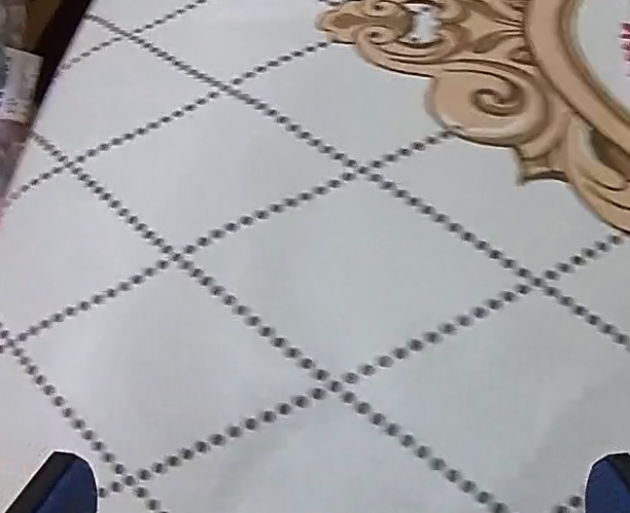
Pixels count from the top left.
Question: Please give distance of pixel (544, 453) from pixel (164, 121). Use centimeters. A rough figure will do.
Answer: Around 17 centimeters

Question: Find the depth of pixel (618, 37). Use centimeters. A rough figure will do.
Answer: Around 20 centimeters

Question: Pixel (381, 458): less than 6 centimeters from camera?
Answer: No

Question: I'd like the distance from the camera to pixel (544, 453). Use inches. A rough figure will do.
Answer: Around 5 inches

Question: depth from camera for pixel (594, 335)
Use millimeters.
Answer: Around 150 millimeters

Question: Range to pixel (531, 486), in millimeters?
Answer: Around 135 millimeters

